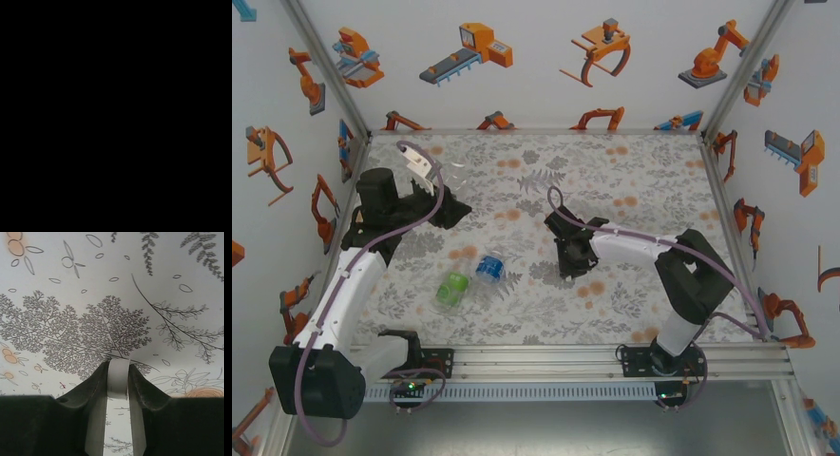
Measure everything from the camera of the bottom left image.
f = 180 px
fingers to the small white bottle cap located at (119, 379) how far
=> around 1.4 cm
